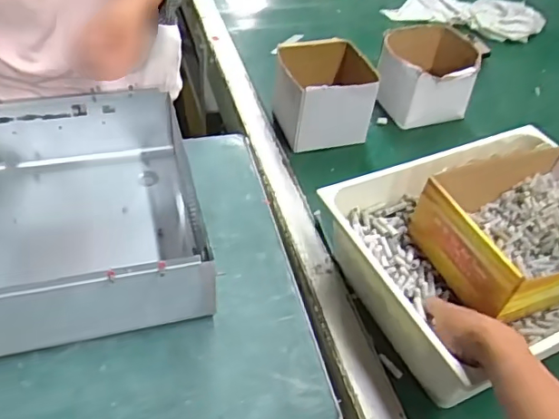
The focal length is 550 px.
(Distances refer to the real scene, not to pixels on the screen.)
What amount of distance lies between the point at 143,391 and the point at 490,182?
49.7 cm

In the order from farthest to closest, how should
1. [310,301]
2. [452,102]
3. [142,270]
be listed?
[452,102]
[310,301]
[142,270]

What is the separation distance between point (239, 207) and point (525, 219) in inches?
15.18

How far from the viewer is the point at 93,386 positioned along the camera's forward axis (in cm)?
57.7

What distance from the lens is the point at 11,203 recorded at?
30.04 inches

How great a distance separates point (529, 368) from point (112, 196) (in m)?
0.572

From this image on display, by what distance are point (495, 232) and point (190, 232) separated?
40.2 cm

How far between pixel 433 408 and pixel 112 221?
467mm

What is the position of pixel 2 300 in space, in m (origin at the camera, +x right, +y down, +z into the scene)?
(-0.271, 0.089, 0.541)

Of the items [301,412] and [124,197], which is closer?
[301,412]

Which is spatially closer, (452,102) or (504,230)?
(504,230)

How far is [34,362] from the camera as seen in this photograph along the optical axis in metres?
0.593

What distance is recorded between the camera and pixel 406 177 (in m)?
0.727

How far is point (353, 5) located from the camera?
1312mm

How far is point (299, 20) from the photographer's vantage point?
50.08 inches

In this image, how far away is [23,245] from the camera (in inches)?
28.34

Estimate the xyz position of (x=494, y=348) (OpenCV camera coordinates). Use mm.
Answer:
(185, 120, 476)

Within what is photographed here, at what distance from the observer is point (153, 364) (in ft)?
1.976

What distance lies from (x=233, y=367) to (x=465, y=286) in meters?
0.276

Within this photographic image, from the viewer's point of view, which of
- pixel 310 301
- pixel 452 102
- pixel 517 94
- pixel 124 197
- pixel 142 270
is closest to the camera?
pixel 142 270

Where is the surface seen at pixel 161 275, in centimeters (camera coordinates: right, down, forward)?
(-11.8, 6.6, 55.6)

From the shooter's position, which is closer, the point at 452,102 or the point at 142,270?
the point at 142,270

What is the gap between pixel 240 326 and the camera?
64.4 cm
